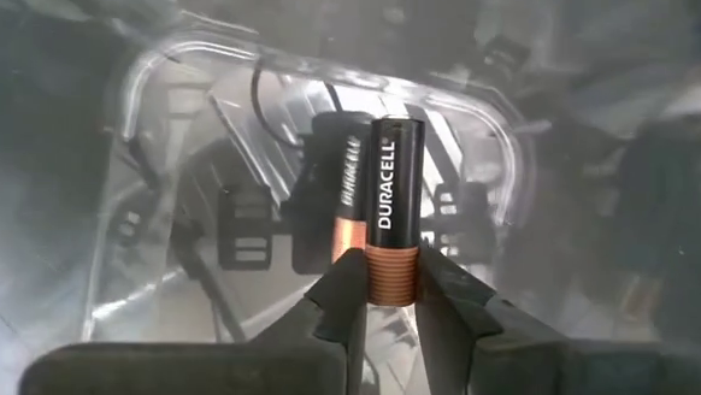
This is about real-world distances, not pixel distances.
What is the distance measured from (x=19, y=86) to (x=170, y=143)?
63mm

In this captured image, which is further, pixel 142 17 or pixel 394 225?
pixel 142 17

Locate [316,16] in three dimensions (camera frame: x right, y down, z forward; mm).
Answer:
(-13, -69, 148)

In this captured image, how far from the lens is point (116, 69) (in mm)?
149

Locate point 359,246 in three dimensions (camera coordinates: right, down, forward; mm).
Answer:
(2, 14, 110)

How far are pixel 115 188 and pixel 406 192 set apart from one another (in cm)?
12.0

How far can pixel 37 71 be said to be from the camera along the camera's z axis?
0.148m

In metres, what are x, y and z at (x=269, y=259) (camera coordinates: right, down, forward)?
(-0.032, 0.024, 0.153)

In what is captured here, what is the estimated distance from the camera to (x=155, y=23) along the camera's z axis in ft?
0.484

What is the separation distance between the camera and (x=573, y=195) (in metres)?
0.153

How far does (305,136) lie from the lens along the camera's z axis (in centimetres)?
14.9

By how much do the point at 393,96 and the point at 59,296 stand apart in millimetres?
157

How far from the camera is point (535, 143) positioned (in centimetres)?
15.1

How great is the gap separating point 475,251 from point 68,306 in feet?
0.546

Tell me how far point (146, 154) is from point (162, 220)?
26 millimetres

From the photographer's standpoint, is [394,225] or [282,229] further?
[282,229]

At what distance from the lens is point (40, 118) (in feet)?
0.492

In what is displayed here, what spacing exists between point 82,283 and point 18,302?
1.13 inches

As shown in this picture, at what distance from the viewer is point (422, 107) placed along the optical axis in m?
0.150

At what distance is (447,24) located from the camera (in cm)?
14.8

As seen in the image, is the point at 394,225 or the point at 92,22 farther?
the point at 92,22
